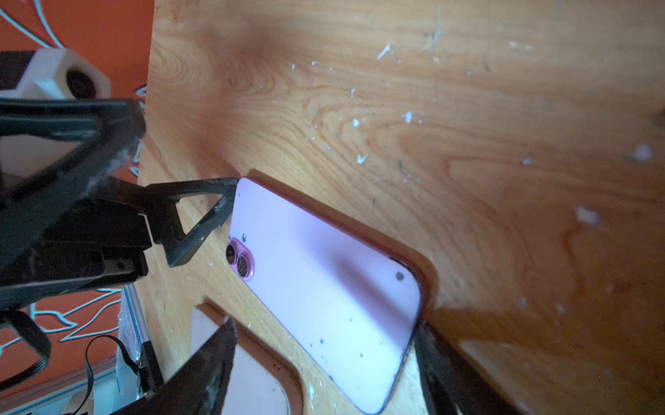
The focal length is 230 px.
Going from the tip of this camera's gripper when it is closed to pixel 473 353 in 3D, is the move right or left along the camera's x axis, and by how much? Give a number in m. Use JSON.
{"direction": "right", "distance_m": 0.055}

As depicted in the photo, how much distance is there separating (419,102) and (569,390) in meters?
0.10

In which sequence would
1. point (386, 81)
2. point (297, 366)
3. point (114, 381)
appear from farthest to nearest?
point (114, 381) > point (297, 366) > point (386, 81)

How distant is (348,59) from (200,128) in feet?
0.62

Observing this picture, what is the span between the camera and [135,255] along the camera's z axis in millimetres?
177

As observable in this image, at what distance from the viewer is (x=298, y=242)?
5.33 inches

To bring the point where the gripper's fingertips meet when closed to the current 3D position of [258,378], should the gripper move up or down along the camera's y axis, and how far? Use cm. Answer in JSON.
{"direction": "down", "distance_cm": 6.1}

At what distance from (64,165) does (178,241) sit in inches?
4.39

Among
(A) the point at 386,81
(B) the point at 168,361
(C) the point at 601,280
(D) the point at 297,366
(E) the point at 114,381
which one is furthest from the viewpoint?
(E) the point at 114,381

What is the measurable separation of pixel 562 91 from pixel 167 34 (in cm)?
41.1

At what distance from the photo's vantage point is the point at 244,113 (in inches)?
7.36

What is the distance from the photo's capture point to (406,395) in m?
0.10

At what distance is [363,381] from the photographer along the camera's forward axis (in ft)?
0.35

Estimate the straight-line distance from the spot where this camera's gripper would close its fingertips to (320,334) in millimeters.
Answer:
34

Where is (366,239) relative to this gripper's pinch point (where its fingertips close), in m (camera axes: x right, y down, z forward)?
(0.021, -0.033, 0.020)

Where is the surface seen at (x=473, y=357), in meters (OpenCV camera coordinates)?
(0.054, 0.053, 0.085)

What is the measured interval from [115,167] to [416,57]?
127 mm

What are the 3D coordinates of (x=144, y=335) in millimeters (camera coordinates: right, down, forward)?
(-300, 210, 388)

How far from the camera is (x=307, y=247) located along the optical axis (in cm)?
13.1

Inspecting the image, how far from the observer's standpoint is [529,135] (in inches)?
2.94

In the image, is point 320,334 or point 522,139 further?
point 320,334

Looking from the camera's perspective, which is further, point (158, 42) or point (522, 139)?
point (158, 42)

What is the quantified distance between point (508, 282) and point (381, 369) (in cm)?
6.2

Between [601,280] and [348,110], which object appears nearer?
[601,280]

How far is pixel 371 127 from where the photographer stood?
0.368 feet

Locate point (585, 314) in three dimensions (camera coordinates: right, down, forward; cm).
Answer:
(7.5, 3.1, 6.7)

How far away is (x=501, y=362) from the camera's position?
0.261ft
